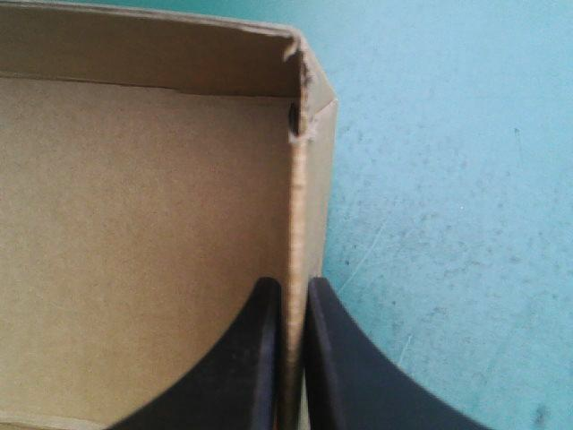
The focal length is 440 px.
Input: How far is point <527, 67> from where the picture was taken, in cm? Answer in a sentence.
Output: The depth of point <527, 67> is 24.8 centimetres.
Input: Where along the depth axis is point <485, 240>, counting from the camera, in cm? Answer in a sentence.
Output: The estimated depth of point <485, 240> from the camera is 23.5 centimetres.
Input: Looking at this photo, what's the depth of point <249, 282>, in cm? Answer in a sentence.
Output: Point <249, 282> is at a depth of 18.5 centimetres.
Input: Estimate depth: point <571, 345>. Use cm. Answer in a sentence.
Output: Measured from the camera, point <571, 345> is 22.4 centimetres away.
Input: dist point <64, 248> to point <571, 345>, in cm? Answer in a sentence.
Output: Measured in 3D, the distance from point <64, 248> to point <571, 345> is 24.7 centimetres.
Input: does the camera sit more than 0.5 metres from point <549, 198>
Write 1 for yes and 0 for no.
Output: 0
